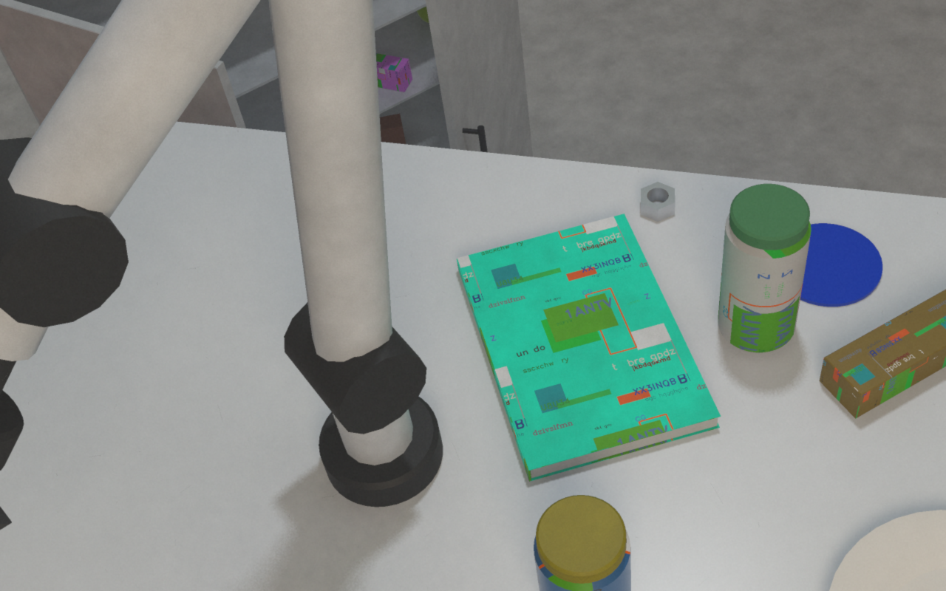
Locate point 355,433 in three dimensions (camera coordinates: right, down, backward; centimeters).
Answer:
(-9.1, 10.7, -93.4)

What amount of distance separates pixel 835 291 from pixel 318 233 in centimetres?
51.2

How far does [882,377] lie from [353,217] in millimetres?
466

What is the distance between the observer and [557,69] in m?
2.662

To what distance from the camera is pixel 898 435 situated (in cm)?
97.2

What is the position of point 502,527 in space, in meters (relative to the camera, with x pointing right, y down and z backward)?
(0.023, 0.185, -0.958)

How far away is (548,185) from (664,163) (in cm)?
130.1

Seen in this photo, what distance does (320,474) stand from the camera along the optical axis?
100.8 centimetres

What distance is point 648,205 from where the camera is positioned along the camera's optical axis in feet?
3.733

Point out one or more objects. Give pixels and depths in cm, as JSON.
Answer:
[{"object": "coaster", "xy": [839, 267], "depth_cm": 108.3}, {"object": "nut", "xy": [658, 208], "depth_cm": 113.3}]

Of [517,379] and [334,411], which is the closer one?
[334,411]

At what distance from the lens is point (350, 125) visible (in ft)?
2.349

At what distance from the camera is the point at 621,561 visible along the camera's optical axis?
0.831m

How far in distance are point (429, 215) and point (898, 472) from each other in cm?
49.5

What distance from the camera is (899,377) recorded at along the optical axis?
974 millimetres

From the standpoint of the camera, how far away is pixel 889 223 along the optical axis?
1114mm

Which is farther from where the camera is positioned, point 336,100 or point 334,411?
point 334,411

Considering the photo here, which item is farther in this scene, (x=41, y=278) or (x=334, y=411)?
(x=334, y=411)
